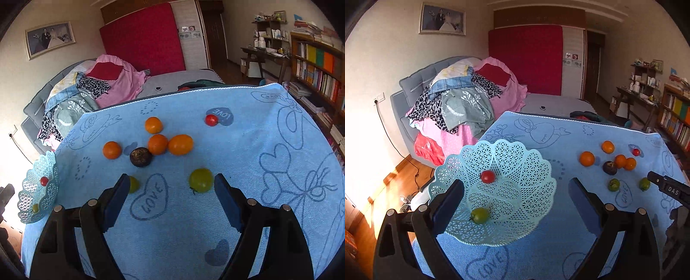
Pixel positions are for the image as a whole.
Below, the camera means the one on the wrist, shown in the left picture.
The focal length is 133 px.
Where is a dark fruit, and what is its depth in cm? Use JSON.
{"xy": [140, 156], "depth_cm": 22.5}
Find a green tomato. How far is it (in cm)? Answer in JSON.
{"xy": [201, 180], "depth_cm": 16.3}
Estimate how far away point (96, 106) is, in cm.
90.5
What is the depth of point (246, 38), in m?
2.068
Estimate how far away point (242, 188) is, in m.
0.164
